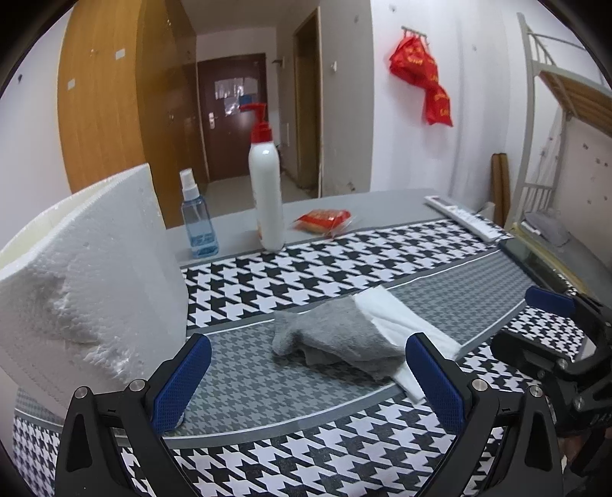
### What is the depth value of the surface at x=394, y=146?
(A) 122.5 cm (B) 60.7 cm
(A) 122.5 cm

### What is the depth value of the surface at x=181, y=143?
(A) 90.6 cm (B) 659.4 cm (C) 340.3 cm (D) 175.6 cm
(D) 175.6 cm

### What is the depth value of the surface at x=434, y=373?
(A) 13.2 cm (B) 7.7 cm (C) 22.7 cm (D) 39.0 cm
(B) 7.7 cm

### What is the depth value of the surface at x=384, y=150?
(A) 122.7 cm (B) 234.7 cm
(A) 122.7 cm

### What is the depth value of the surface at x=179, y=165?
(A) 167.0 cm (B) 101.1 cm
(A) 167.0 cm

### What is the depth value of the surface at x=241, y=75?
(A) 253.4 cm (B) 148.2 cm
(A) 253.4 cm

